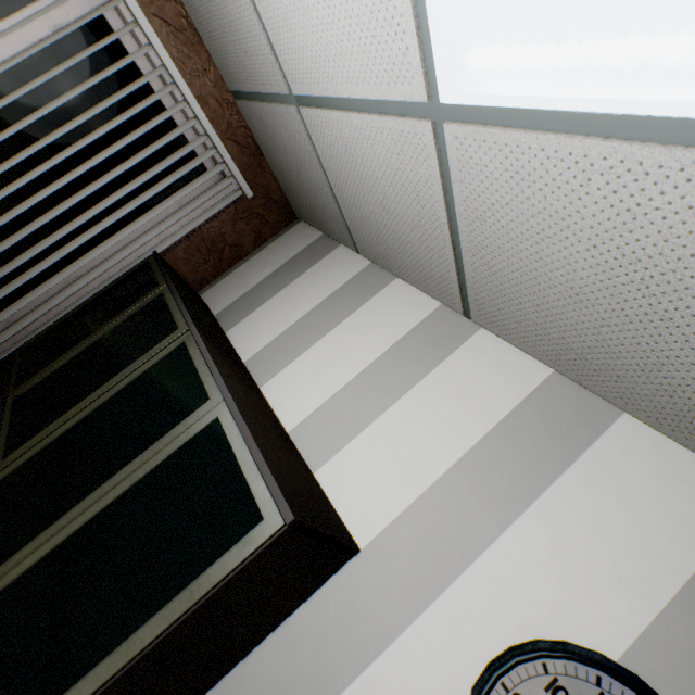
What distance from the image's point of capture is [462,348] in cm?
171

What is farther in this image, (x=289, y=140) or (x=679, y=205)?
(x=289, y=140)

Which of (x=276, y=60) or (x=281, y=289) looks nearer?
(x=276, y=60)

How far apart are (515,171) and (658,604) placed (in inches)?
50.7

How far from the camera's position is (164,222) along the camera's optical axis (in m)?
2.50

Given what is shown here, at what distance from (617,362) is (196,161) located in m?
2.65

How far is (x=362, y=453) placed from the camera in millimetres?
1573

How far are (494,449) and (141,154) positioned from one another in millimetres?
2633

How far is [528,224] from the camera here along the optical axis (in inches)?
41.8

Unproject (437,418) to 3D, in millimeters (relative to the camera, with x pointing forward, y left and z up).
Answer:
(1544, -398, -316)

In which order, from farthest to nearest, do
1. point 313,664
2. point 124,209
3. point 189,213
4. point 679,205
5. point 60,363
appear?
point 189,213
point 124,209
point 60,363
point 313,664
point 679,205

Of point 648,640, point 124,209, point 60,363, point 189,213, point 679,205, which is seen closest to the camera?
point 679,205

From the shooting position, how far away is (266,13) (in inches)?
56.4

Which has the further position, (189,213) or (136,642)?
(189,213)

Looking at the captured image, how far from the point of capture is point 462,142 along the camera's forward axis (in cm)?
106

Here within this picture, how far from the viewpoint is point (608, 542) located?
3.60 ft

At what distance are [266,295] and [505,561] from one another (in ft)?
6.98

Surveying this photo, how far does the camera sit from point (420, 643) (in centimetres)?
112

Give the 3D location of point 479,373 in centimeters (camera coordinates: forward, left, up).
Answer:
(160, -61, -12)

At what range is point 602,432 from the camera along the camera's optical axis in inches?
50.5

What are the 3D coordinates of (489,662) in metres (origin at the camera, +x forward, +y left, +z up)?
(0.99, -0.40, -0.90)

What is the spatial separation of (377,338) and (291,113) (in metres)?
1.28

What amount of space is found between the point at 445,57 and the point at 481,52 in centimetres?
12
